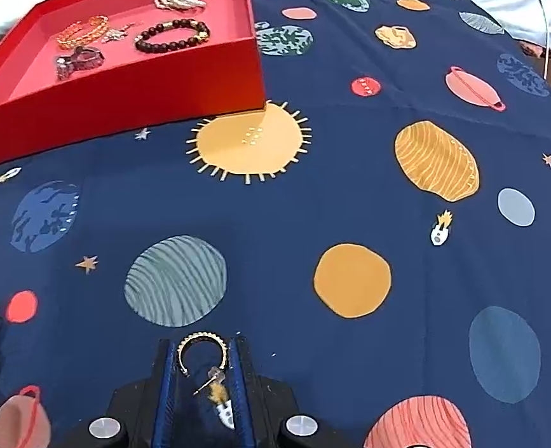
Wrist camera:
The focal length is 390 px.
> From the camera, how far is the red tray at (105, 115)?
(1) 225mm
(2) 61mm
(3) 117mm
(1)
> The surface at (14, 255) and the surface at (438, 57): which one is nearer to the camera?
(1) the surface at (14, 255)
(2) the surface at (438, 57)
(1)
> Along the viewing direction, how far away is the surface at (30, 369)?
(1) 72mm
(2) 34mm
(3) 151mm
(4) 319mm
(3)
> Measure the straight-line distance from the red tray at (105, 115) to the surface at (30, 369).
(1) 89mm
(2) 158mm
(2)
> Camera distance of the surface at (224, 412)?
(1) 499mm
(2) 140mm
(3) 264mm
(4) 945mm
(2)
> Estimate the camera's range to the surface at (4, 307).
(1) 20mm
(2) 41mm
(3) 172mm
(4) 84mm
(3)
> Which one's nearer, the surface at (166, 101) or the surface at (2, 354)?
(1) the surface at (2, 354)
(2) the surface at (166, 101)
(1)
> Estimate the distance that separates the surface at (14, 255) and the surface at (2, 354).
(1) 31mm
(2) 62mm
(3) 7mm
(4) 15mm
(2)
